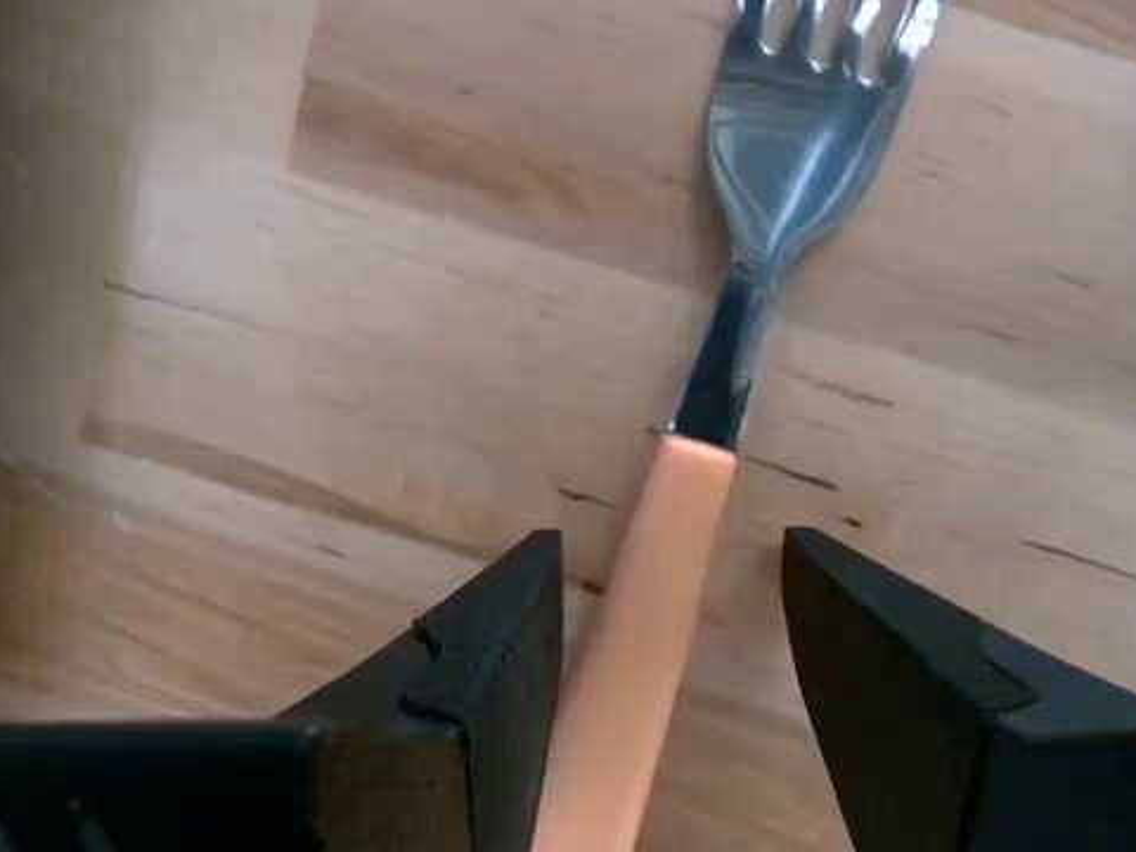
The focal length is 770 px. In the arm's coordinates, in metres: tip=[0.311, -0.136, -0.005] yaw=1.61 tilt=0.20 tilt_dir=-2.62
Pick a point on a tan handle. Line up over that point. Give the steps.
Tan handle: pixel (621, 687)
Going straight down, the gripper lands at: (684, 558)
Error right in the picture ≈ -0.009 m
Error up in the picture ≈ -0.018 m
Picture right, in the arm's axes = (cos(yaw), sin(yaw)) = (cos(1.61), sin(1.61)) = (-0.039, 0.999)
Picture up, in the arm's axes = (-sin(yaw), cos(yaw)) = (-0.999, -0.039)
Move = error right · picture right + error up · picture up = -0.009 · (-0.039, 0.999) + (-0.018) · (-0.999, -0.039) = (0.018, -0.008) m
Target = tip + move = (0.311, -0.136) + (0.018, -0.008) = (0.329, -0.144) m
Length of the move = √(0.018² + (-0.008)²) = 0.01970 m
Already lined up (within 0.02 m)? 0.01970 < 0.02, so yes
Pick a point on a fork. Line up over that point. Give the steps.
Fork: pixel (803, 110)
Going straight down, the gripper lands at: (684, 558)
Error right in the picture ≈ 0.014 m
Error up in the picture ≈ 0.059 m
Picture right, in the arm's axes = (cos(yaw), sin(yaw)) = (cos(1.61), sin(1.61)) = (-0.039, 0.999)
Picture up, in the arm's axes = (-sin(yaw), cos(yaw)) = (-0.999, -0.039)
Move = error right · picture right + error up · picture up = 0.014 · (-0.039, 0.999) + 0.059 · (-0.999, -0.039) = (-0.059, 0.012) m
Target = tip + move = (0.311, -0.136) + (-0.059, 0.012) = (0.252, -0.124) m
Length of the move = √((-0.059)² + 0.012²) = 0.060 m
Already lined up (within 0.02 m)? 0.060 ≥ 0.02, so no
